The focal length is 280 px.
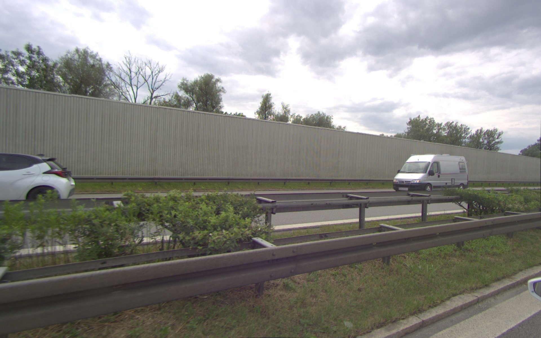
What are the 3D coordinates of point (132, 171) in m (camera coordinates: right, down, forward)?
(-4.34, 0.01, 8.61)

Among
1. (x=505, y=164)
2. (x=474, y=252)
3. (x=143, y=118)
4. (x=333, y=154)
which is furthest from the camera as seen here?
(x=505, y=164)

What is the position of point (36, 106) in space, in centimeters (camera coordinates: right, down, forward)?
(-1106, -293, 1302)

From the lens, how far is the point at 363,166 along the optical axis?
968 inches

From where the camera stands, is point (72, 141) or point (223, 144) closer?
point (72, 141)

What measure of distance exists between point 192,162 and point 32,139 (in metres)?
7.51

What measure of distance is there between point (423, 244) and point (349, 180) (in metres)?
18.8

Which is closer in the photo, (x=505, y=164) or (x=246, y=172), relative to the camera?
(x=246, y=172)

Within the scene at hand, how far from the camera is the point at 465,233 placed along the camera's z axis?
14.2 ft

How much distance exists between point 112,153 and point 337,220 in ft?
43.1

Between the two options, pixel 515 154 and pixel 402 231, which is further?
pixel 515 154

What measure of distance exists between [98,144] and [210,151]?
19.6 ft

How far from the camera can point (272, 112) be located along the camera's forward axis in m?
54.6

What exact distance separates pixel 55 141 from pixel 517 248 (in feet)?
57.0

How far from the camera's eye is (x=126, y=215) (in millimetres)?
2929

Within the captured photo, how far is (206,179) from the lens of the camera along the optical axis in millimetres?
15499

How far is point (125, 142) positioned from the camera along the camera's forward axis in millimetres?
14946

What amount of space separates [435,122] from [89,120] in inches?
3142

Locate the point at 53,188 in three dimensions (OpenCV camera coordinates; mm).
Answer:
(-5943, 439, 7520)

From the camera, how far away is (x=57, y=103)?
43.9ft

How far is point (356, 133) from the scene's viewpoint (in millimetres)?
23889

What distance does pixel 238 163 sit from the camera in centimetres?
1836

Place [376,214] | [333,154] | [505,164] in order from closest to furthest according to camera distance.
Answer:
[376,214], [333,154], [505,164]
